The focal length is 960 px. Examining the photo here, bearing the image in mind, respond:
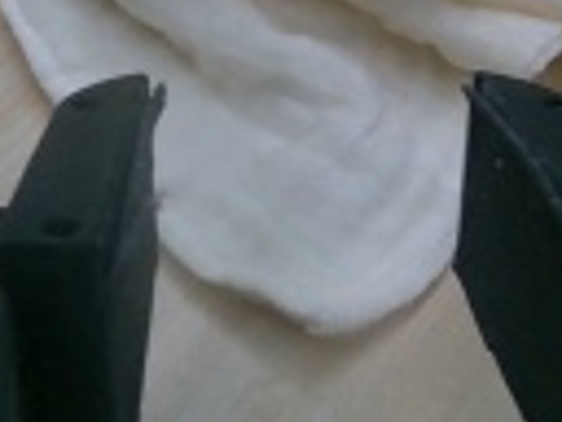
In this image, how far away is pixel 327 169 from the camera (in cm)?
17.6

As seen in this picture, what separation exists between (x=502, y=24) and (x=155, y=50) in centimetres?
6.8

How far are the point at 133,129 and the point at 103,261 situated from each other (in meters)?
0.019

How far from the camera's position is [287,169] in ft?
0.574

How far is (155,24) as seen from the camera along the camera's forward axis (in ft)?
0.590

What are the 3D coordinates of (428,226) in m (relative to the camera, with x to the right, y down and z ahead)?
(0.026, 0.002, 0.174)

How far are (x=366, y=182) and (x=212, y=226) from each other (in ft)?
0.099

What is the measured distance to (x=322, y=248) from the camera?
0.553ft

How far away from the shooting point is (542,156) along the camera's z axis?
0.276 ft

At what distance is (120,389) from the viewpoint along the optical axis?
79mm

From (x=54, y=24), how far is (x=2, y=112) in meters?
0.022

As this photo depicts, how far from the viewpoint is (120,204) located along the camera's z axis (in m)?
0.077

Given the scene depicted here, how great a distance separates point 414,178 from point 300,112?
25 mm

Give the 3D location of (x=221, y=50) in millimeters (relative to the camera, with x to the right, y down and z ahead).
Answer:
(-12, -31, 182)

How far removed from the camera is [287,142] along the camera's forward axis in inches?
7.00

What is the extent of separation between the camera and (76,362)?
0.074 meters

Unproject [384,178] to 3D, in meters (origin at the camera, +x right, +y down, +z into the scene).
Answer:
(0.019, -0.006, 0.177)
